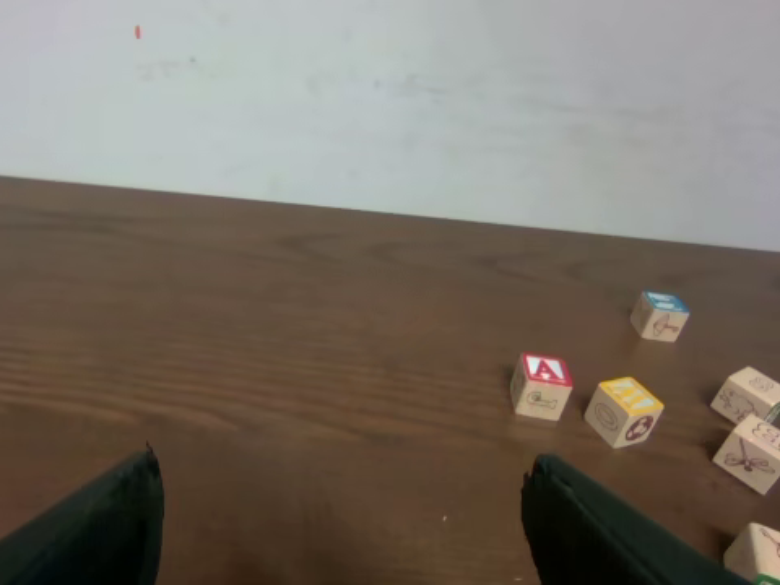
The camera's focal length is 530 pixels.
Measured left/right from the fingertips, the white snail block near (758,452) sits 245 mm to the right.
To grasp the yellow block near (624,389), the jaws have to slide right.
To reach the whitish block near (541,381), the hand has to go right.
The along-axis distance from the fingertips to the whitish block near (541,381) works out to 208 mm.
The gripper's remaining advance to be level with the white snail block near (758,452) is 166 mm.
